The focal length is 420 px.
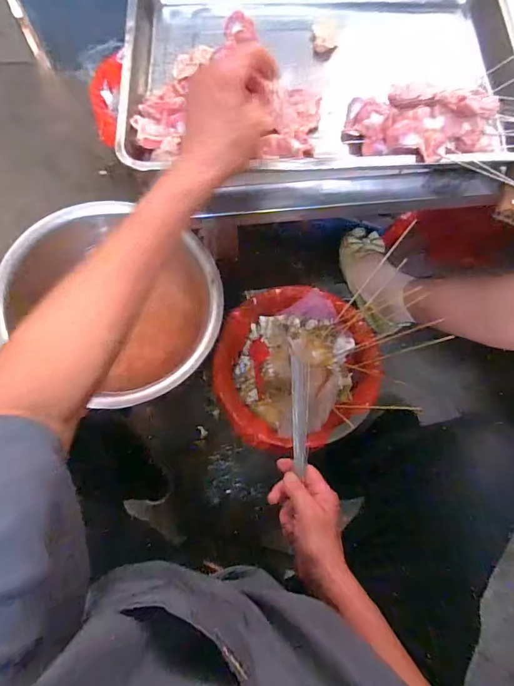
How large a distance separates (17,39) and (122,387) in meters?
1.066

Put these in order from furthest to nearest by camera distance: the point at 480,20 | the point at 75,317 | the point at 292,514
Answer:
1. the point at 480,20
2. the point at 292,514
3. the point at 75,317

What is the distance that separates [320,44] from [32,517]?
607mm

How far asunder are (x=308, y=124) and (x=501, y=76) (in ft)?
0.785

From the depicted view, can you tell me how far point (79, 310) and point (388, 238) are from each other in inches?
26.90

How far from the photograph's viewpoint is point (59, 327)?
0.309 m

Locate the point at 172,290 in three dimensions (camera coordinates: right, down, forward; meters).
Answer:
(-0.136, -0.085, 0.680)

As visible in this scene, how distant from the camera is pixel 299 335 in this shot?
0.740 metres

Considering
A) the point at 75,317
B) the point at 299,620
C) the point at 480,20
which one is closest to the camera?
the point at 75,317

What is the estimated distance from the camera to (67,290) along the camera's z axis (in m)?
0.315

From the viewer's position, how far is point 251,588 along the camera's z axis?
40.8cm

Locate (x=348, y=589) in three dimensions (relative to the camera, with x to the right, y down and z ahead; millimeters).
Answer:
(90, 242, 414)

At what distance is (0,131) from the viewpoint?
1.067 m

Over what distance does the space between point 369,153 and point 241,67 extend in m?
0.196

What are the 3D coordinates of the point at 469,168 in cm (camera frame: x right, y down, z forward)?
(22.1, -18.2, 44.0)

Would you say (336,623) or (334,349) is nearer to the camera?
(336,623)

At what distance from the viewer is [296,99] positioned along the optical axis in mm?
504

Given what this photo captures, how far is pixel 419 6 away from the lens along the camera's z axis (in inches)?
22.91

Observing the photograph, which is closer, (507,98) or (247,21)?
(507,98)

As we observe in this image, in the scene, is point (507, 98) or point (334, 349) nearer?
point (507, 98)

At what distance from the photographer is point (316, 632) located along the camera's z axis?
36.9 centimetres

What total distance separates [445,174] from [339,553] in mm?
430

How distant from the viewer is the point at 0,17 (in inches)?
41.64
